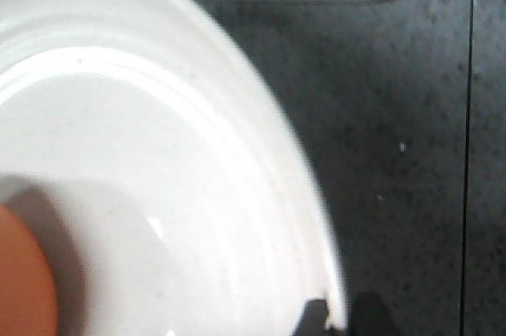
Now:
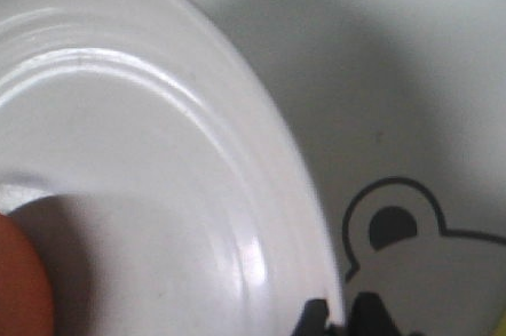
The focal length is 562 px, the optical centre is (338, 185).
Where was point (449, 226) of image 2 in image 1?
out of view
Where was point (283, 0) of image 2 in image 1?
out of view
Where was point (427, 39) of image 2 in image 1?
out of view
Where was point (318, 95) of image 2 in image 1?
out of view
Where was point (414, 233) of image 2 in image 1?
out of view
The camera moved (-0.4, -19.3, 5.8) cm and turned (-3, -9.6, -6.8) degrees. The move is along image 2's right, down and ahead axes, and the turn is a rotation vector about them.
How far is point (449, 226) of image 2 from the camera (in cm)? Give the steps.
Same point in image 1: out of view, so can't triangulate
Estimated depth ~ 18.1 cm
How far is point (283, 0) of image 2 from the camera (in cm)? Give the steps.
Same point in image 1: out of view, so can't triangulate
Estimated depth ~ 21.9 cm
